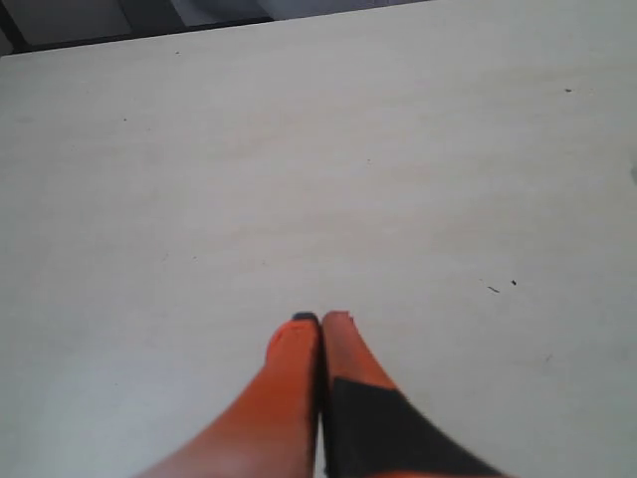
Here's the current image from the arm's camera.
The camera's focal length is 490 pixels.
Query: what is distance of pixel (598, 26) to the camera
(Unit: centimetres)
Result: ~57.1 cm
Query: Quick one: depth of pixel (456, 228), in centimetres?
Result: ~43.6 cm
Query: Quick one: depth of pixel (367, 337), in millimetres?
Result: ~388 mm
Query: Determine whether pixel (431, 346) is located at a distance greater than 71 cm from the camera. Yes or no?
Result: no
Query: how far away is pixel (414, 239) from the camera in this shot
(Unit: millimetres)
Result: ~435 mm
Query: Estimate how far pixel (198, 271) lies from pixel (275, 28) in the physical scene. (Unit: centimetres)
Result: ~36.2 cm
